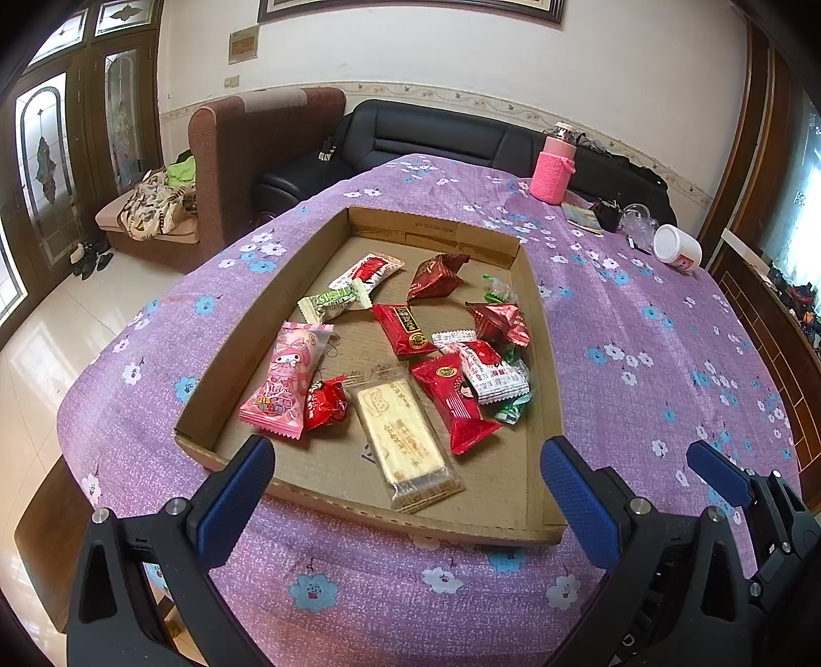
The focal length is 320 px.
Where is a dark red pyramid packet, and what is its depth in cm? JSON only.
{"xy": [435, 275], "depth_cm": 27.1}
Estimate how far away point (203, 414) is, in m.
0.153
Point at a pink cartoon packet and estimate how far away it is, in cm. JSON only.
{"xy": [282, 380], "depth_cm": 17.6}
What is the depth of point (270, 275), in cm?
28.1
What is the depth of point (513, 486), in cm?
17.2
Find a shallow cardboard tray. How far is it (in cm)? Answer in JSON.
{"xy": [241, 329], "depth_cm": 18.9}
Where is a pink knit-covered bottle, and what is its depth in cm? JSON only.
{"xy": [552, 167], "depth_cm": 53.0}
